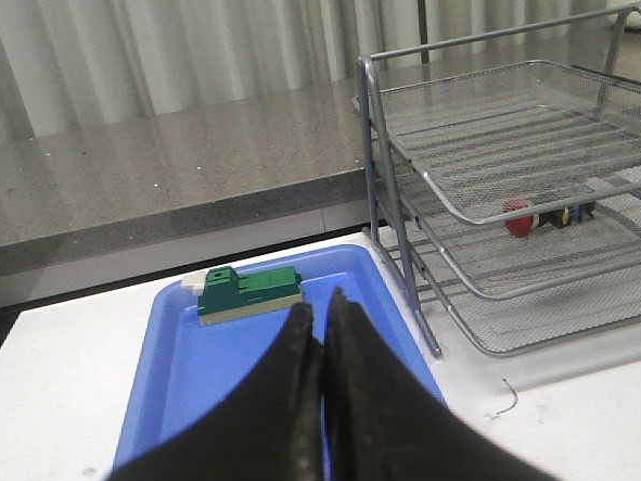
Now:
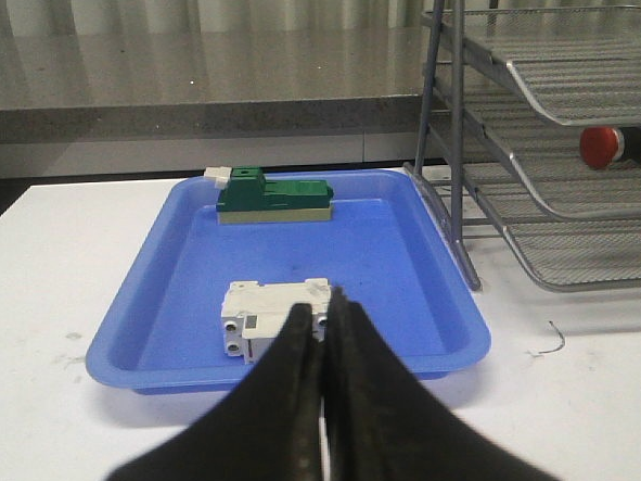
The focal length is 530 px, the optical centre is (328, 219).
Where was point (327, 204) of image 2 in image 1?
[297, 290]
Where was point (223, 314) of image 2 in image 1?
hidden
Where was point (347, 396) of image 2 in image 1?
on the gripper
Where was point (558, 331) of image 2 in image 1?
[511, 388]
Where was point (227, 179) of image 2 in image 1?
[203, 285]
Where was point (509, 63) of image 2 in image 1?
[425, 174]
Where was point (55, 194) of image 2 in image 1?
[46, 318]
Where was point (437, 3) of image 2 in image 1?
[362, 105]
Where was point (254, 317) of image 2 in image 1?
hidden
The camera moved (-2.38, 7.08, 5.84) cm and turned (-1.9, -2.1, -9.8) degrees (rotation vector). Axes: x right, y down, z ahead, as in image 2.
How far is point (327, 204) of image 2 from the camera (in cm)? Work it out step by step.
In image 1: (297, 290)
Lens distortion: small
With the camera's turn undone = (297, 290) rotated by (1.9, 2.1, 9.8) degrees = (306, 268)
Shift in y = 268 - 204 = 64 px
Pixels from centre = 268 - 219 = 49 px
Depth = (focal length × move down - pixels from centre × move ahead) / shift = (530 × 7.08 - 49 × 5.84) / 64 = (3752.4 - 286.16) / 64 = 3466.24 / 64 = 54.2 cm
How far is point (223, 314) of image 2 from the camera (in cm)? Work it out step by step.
In image 1: hidden, so can't triangulate
Depth ≈ 35.9 cm
